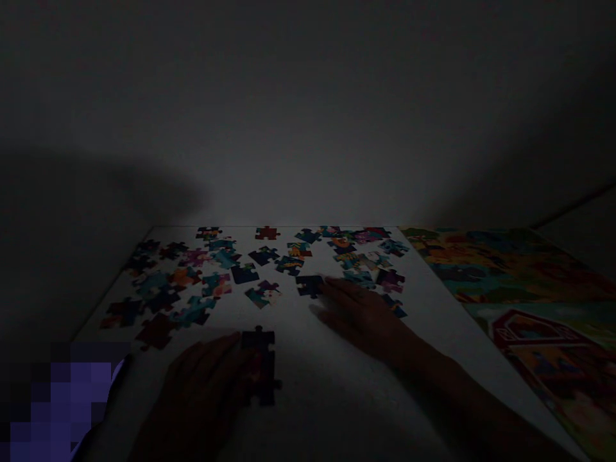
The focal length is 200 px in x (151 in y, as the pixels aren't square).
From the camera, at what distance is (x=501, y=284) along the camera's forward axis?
1.390ft

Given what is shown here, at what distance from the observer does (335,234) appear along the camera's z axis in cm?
46.8

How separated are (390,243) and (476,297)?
17.3cm

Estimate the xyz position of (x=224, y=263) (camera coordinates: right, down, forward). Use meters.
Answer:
(-0.159, 0.083, 0.358)

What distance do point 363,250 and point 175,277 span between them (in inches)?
14.42

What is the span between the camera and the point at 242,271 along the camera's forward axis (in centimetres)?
35.0

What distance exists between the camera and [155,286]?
0.297 meters

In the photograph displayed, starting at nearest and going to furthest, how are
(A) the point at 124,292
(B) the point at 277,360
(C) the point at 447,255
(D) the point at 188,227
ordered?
(B) the point at 277,360 < (A) the point at 124,292 < (D) the point at 188,227 < (C) the point at 447,255

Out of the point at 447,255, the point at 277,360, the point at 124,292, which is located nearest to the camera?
the point at 277,360

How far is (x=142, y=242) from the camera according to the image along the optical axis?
0.369m

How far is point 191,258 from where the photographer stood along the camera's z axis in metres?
0.355

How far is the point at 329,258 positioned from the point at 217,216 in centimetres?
27.7

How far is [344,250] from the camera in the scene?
1.414 feet

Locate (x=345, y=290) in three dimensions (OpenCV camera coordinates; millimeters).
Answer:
(53, 119, 315)

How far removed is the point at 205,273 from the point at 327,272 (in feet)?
0.725

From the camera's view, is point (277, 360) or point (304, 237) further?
point (304, 237)

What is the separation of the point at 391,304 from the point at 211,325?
0.280 m

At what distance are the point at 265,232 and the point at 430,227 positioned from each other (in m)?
0.390

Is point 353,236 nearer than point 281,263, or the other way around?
point 281,263

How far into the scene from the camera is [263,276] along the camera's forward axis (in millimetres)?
347

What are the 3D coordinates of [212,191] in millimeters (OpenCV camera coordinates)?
(-217, -119, 424)

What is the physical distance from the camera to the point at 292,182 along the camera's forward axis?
470 millimetres
